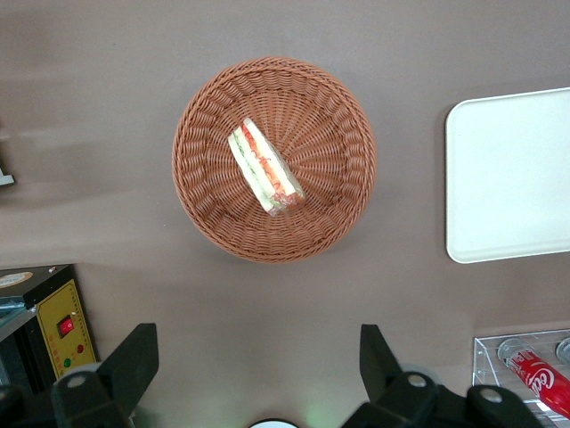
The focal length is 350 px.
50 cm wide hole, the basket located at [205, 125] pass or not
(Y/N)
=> Y
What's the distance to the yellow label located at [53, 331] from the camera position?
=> 52.4 cm
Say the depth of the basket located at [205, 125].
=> 51.0 cm
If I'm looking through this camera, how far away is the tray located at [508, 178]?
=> 55.5 cm
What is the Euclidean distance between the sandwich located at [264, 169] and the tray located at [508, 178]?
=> 40.0 cm
